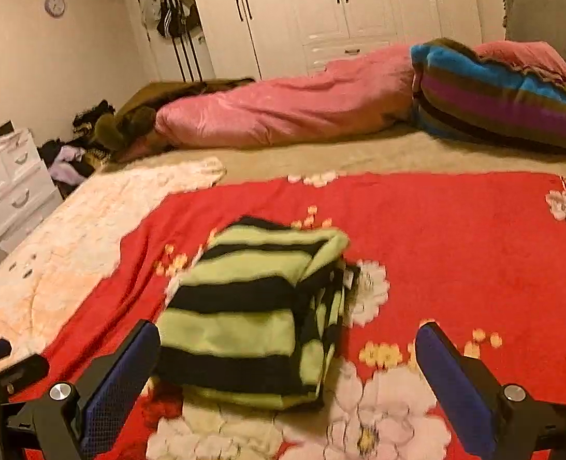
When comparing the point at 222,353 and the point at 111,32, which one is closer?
the point at 222,353

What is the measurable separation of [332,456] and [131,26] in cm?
390.3

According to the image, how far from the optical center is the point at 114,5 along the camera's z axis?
2362 mm

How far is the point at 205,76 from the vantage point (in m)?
3.054

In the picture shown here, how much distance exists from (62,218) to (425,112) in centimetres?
110.1

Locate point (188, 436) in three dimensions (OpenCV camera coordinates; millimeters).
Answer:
(-93, 201, 252)

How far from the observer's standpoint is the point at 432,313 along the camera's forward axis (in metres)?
0.319

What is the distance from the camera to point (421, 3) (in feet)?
6.309

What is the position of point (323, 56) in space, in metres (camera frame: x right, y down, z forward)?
(0.335, -1.450, 2.350)

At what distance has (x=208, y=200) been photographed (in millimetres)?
637

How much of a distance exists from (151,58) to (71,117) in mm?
1404

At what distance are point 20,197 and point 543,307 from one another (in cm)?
205.7

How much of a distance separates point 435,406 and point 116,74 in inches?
133.17

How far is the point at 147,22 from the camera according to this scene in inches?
105.58

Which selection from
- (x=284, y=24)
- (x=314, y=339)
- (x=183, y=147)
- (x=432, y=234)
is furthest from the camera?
(x=284, y=24)

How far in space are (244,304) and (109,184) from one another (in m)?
0.900

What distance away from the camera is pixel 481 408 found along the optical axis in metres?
0.061

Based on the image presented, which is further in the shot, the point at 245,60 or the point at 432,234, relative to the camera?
the point at 245,60

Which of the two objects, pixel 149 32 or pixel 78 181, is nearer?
pixel 78 181

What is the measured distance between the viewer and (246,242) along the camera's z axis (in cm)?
40.1

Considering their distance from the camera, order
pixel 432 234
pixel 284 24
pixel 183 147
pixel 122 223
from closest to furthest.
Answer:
pixel 432 234, pixel 122 223, pixel 183 147, pixel 284 24

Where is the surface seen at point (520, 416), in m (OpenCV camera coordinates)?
(0.059, 0.046, 0.051)

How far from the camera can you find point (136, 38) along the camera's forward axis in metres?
2.809
